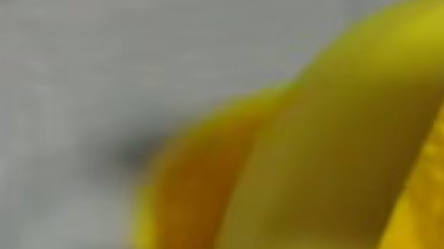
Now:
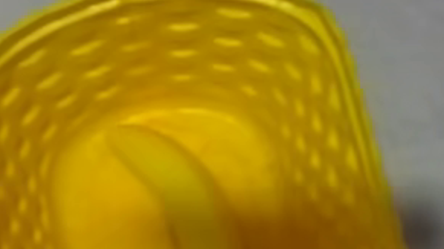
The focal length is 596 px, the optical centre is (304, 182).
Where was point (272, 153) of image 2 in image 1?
[418, 222]
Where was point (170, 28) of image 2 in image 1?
hidden
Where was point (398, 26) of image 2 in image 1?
out of view
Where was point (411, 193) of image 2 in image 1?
out of view
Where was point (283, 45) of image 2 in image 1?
out of view
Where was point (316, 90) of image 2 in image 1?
out of view
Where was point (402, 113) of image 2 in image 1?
out of view
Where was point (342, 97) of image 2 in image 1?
out of view
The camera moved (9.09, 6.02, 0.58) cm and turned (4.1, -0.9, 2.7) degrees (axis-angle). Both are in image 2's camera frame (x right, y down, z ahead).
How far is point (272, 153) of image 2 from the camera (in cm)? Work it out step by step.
Match in image 1: (418, 222)
Lens distortion: small
Without the rotation = (418, 222) rotated by (-4.1, 0.9, -2.7) degrees = (431, 260)
Parallax in x = 431 - 272 = 159 px
Pixels from centre = 431 - 304 = 127 px
Depth = (focal length · move right - pixels from centre · move ahead) / parallax = (596 · 9.09 - 127 · 0.58) / 159 = (5417.64 - 73.66) / 159 = 5343.98 / 159 = 33.6 cm
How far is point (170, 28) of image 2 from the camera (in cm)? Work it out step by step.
Match in image 1: hidden, so can't triangulate
Depth ≈ 27.6 cm
